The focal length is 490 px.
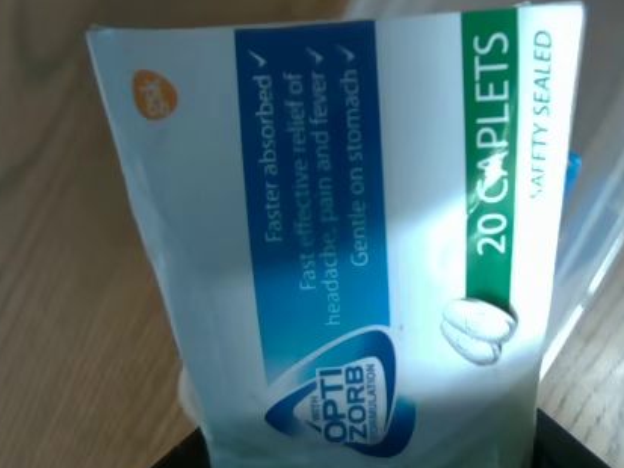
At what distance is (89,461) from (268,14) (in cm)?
32.4

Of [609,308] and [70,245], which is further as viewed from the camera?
[70,245]

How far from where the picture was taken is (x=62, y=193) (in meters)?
0.355

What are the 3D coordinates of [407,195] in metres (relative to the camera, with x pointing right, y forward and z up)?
(0.010, 0.049, 0.004)

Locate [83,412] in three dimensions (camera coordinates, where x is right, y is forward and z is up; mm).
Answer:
(-157, 357, -125)

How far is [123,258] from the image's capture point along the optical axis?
0.343m

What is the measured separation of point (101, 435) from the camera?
353 mm

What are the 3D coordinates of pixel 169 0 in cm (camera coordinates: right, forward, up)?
(-8.9, 32.6, 14.8)

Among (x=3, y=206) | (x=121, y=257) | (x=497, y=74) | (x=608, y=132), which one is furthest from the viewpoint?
(x=3, y=206)

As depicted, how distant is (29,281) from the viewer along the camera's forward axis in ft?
1.201

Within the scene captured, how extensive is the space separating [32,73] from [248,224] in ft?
1.227

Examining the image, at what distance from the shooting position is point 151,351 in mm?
339

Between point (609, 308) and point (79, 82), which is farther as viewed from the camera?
point (79, 82)

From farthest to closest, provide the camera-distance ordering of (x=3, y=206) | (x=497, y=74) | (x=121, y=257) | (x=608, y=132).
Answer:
(x=3, y=206)
(x=121, y=257)
(x=608, y=132)
(x=497, y=74)

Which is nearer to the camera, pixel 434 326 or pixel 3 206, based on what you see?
pixel 434 326

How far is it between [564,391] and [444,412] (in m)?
0.254

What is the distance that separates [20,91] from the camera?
362 millimetres

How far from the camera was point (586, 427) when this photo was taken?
0.258 metres

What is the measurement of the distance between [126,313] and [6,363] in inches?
4.17

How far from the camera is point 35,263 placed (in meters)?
0.364

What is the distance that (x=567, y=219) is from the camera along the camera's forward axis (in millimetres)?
260

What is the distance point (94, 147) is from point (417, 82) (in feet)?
1.117

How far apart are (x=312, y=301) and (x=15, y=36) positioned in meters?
0.395
